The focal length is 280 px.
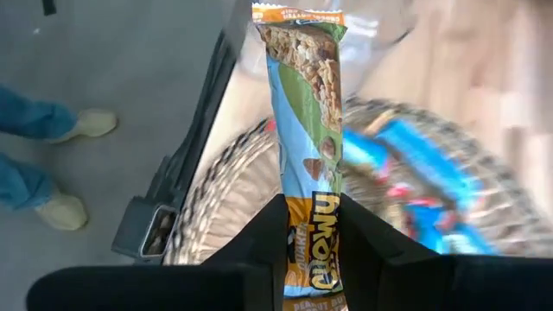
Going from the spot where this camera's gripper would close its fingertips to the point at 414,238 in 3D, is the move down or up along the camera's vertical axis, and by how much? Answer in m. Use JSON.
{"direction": "down", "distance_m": 0.057}

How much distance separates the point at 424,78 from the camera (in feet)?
1.081

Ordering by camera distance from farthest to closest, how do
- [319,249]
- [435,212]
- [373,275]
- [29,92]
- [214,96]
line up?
[29,92]
[214,96]
[435,212]
[319,249]
[373,275]

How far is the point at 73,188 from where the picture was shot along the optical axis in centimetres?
109.0

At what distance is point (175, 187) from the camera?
285 millimetres

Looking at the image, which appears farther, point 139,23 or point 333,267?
point 139,23

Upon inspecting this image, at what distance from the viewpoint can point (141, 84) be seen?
122.6cm

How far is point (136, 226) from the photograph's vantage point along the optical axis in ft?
0.734

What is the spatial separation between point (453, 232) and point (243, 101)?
0.820 ft

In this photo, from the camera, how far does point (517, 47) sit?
1.133 ft

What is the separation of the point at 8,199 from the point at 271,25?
48.36 inches

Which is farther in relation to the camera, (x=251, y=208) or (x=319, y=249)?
(x=251, y=208)

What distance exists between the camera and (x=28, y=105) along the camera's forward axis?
938mm

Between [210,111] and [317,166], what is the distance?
241 mm

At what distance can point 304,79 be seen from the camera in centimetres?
8.7

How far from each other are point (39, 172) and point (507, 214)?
1.287 meters

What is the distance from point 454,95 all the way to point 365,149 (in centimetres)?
14.2

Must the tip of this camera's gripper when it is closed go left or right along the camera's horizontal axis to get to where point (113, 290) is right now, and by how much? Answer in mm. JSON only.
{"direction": "left", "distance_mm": 32}

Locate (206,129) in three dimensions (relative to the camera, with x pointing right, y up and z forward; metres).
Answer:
(-0.079, 0.029, 0.303)

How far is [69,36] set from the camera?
1.285 metres

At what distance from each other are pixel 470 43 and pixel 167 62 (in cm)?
121.4

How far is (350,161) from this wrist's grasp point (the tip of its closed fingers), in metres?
0.179

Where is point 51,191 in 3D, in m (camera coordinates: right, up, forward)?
(-0.827, -0.127, 1.003)

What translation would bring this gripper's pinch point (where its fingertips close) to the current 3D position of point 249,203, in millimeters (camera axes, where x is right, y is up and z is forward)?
(-41, -28, 171)

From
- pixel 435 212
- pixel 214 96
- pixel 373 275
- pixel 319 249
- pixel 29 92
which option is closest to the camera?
pixel 373 275

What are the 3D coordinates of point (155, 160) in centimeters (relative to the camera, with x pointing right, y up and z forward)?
(-50.5, -1.6, 113.1)

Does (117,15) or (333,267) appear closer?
(333,267)
